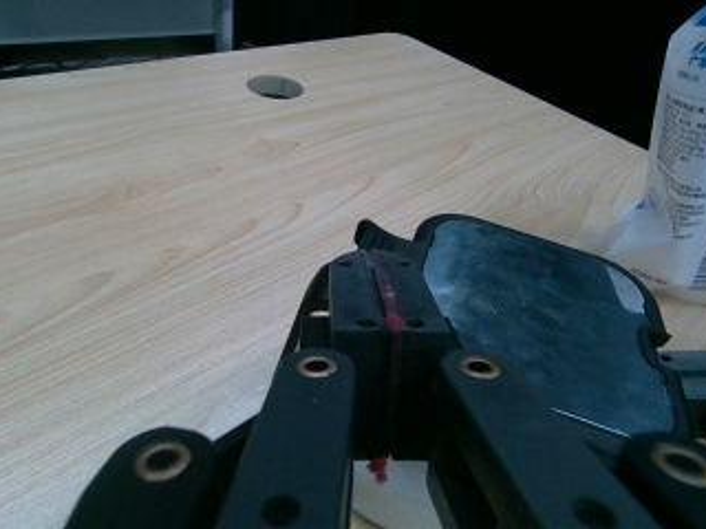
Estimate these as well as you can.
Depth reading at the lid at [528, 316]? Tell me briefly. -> 11.4 cm, roughly.
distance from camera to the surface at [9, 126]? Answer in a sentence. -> It's about 29.9 cm away.
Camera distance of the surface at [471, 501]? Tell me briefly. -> Roughly 6.7 cm.
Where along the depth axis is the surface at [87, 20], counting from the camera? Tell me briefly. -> Roughly 133.5 cm.
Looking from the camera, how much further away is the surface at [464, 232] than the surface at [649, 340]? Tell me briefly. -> Around 3.6 cm, I think.
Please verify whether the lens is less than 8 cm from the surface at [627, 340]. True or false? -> False.
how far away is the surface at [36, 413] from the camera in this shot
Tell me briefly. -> 16.9 cm, roughly.
